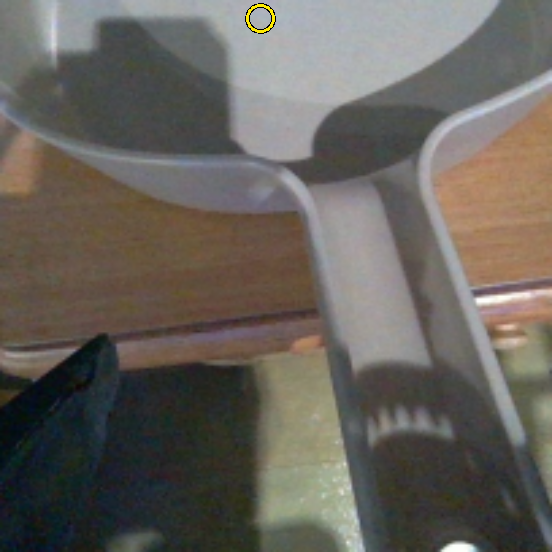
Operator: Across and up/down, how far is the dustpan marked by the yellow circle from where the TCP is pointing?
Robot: 0.018 meters to the left, then 0.038 meters up
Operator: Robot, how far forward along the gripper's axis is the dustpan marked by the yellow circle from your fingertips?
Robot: 0.158 meters
